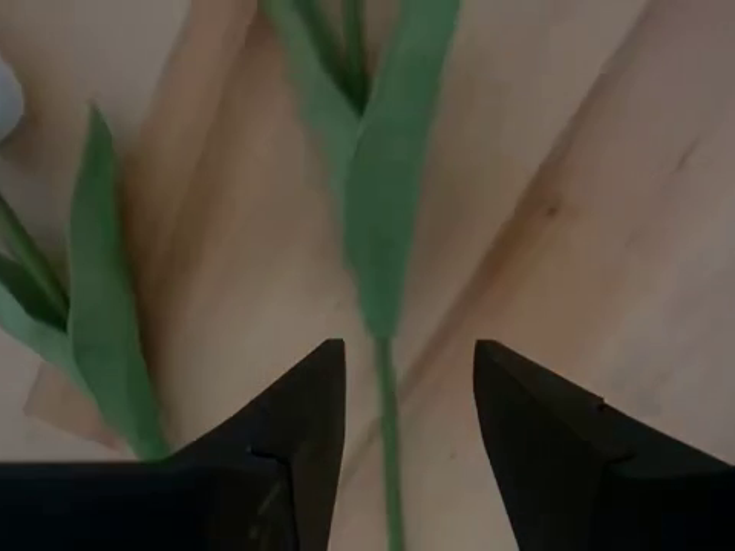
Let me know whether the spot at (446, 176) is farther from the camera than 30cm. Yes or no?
no
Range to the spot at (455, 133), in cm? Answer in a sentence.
Seen from the camera, the spot at (455, 133) lies at a depth of 13.6cm.
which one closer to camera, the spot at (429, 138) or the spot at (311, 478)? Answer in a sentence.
Looking at the spot at (429, 138) and the spot at (311, 478), the camera sits closer to the spot at (311, 478).
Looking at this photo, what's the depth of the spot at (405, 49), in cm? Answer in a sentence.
The spot at (405, 49) appears at a camera distance of 12.5cm.
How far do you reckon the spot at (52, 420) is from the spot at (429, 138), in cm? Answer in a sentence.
As the crow flies, the spot at (52, 420) to the spot at (429, 138) is 14.9cm.
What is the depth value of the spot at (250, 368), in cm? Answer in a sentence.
The camera sees the spot at (250, 368) at a depth of 15.6cm.
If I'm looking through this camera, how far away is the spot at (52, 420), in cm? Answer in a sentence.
The camera is separated from the spot at (52, 420) by 16.1cm.
